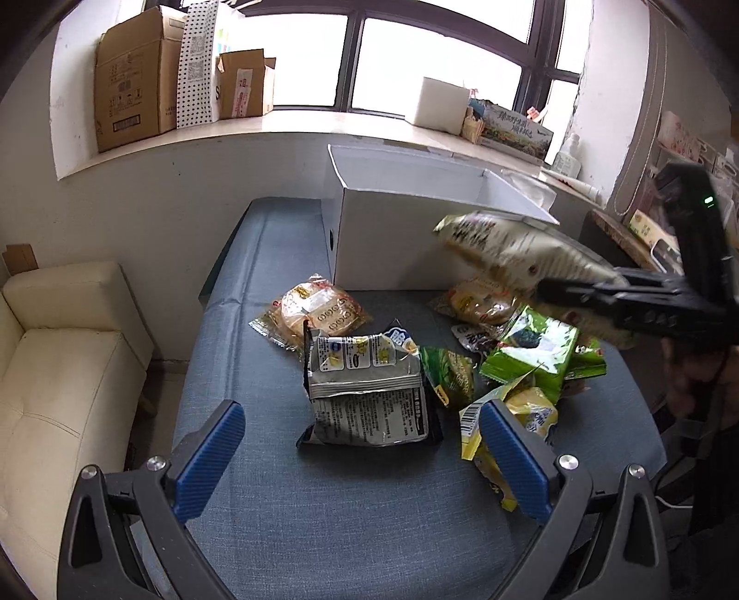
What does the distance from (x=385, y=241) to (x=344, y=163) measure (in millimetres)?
205

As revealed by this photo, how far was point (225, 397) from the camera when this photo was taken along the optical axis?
206 millimetres

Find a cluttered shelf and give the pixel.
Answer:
(646, 231)

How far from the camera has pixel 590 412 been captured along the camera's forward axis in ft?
0.784

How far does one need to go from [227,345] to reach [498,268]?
24.5 centimetres

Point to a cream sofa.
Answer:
(60, 369)

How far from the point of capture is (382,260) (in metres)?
0.297

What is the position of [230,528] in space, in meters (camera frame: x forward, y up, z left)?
(0.137, -0.140, 0.091)

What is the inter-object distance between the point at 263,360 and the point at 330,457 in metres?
0.103

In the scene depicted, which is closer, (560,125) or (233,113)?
(233,113)

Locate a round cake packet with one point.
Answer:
(313, 314)

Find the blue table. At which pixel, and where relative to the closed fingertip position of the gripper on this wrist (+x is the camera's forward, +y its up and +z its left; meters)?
[277,484], offset (0.037, -0.080, 0.061)

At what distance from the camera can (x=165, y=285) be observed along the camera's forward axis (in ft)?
1.898

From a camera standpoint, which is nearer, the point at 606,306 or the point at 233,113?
the point at 606,306

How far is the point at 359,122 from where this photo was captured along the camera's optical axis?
1.952 feet

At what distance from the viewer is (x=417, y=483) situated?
0.182 meters

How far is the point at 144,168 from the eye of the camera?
0.372m

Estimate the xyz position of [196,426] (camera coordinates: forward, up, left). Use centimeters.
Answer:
(18.4, -8.4, 13.3)

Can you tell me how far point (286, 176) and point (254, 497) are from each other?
49.9 cm

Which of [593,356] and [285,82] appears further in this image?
[285,82]

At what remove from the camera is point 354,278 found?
0.309m

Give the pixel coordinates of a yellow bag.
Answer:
(521,416)
